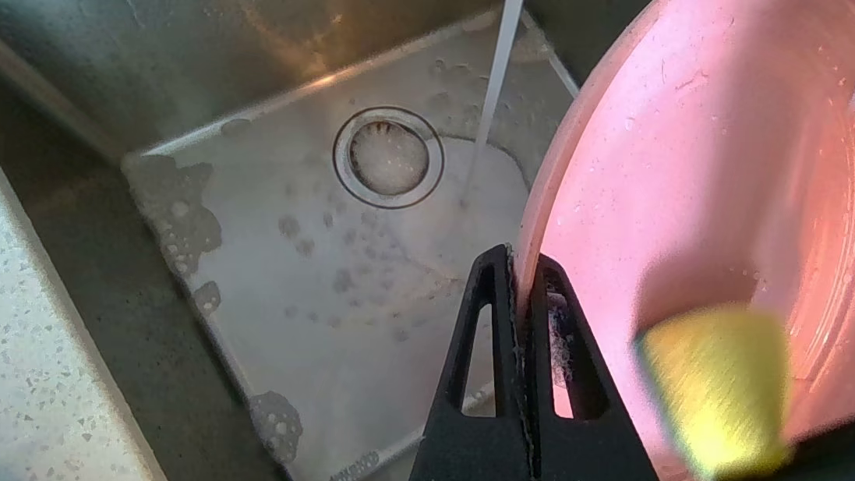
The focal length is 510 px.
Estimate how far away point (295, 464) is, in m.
0.456
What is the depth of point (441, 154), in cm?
55.9
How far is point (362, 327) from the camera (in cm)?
49.8
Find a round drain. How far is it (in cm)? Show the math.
Position in the image: (386, 149)
Edges: (333, 157), (443, 157)
Apparent size = 443 − 333 = 110 px
Actual size ≈ 11.6 cm
Distance = focal length × actual size / apparent size = 510 × 11.6 / 110 = 53.8 cm
